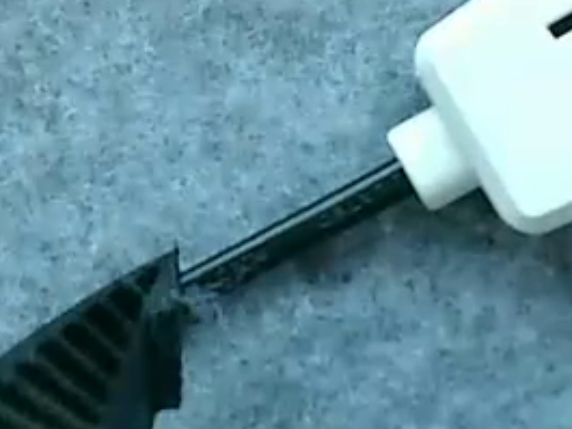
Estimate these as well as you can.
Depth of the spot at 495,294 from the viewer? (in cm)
12.9 cm

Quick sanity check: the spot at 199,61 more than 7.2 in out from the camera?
nope

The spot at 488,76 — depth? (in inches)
4.4 in

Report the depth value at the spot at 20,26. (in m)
0.135 m

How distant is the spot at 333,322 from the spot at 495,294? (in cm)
2.1 cm

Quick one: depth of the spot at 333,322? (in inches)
5.2 in

